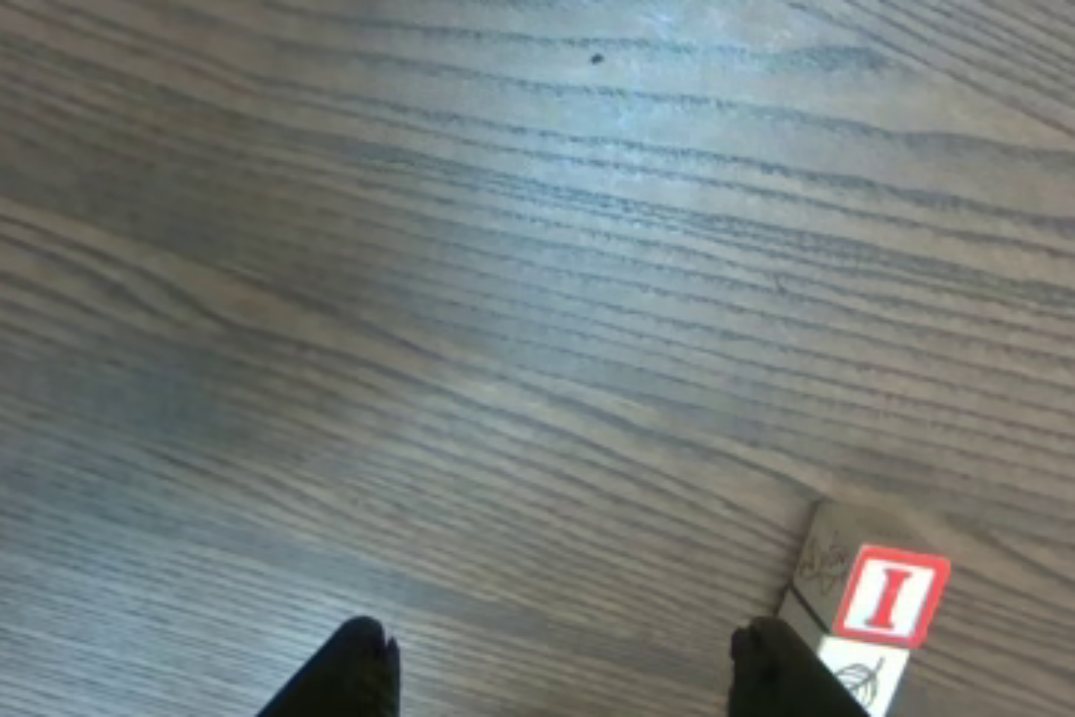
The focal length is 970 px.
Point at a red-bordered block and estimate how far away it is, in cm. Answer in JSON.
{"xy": [892, 594], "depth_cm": 27.9}
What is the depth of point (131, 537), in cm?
27.3
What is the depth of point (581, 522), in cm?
29.2
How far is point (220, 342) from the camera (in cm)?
26.3
